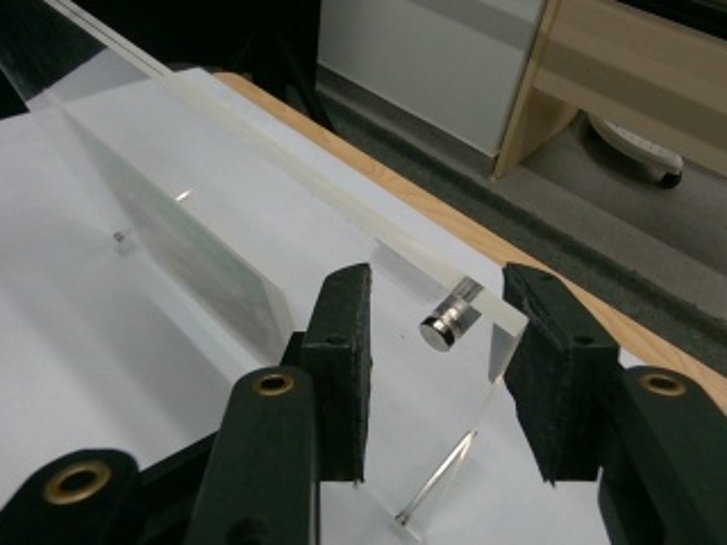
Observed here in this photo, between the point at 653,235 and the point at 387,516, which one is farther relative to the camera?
the point at 653,235

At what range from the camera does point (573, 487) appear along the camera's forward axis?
30.2 cm

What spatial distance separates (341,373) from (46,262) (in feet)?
1.325

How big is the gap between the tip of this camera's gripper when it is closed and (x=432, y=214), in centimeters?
38.6

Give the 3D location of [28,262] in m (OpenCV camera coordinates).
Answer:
(-0.258, -0.008, 0.396)

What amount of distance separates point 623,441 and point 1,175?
21.65 inches

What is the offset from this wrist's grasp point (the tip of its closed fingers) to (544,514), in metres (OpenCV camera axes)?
(0.093, 0.140, 0.179)

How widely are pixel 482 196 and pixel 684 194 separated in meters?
0.738

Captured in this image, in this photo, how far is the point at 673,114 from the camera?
3.753 feet

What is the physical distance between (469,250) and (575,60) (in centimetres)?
106.1

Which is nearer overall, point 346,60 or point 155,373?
point 155,373

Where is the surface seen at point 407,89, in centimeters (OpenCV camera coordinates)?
(14.9, -60.9, 163.5)

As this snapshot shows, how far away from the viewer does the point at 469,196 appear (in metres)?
1.513

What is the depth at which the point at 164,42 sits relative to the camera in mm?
1272

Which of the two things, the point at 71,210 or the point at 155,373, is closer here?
the point at 155,373

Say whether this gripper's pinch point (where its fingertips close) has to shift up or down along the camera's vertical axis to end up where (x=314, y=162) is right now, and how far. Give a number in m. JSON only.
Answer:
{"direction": "up", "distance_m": 0.120}

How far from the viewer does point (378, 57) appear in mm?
1652

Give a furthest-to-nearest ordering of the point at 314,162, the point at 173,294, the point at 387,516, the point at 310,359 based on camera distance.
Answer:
1. the point at 314,162
2. the point at 173,294
3. the point at 387,516
4. the point at 310,359

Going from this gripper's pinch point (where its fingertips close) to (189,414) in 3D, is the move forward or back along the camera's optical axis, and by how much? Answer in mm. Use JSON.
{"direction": "forward", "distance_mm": 208}

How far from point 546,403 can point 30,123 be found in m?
0.603

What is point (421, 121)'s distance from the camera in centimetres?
165.0

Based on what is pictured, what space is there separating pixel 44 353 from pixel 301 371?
0.341m

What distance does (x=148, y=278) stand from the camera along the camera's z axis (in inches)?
15.54

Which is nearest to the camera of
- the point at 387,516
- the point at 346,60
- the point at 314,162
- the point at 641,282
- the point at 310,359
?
the point at 310,359

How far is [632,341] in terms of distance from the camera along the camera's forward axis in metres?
0.399

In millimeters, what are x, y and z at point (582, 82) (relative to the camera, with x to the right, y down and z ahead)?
(577, -499, 1259)

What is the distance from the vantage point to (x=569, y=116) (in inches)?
70.41
